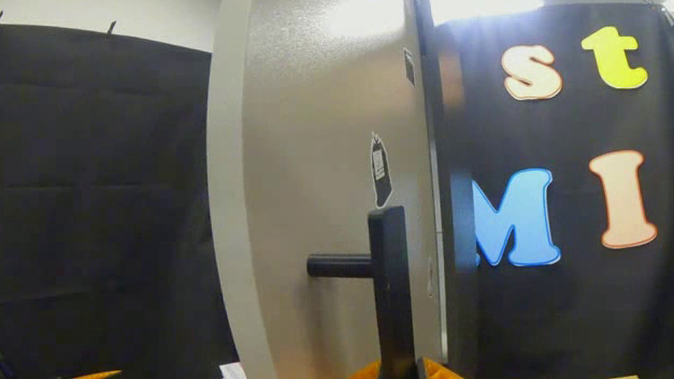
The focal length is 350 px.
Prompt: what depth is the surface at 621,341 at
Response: Approx. 0.19 m.

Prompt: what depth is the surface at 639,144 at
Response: Approx. 0.21 m.

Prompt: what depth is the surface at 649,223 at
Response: Approx. 0.19 m.

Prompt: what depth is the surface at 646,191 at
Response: Approx. 0.20 m.

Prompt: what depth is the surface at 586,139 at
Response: Approx. 0.24 m.

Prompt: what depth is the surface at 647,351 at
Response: Approx. 0.17 m.

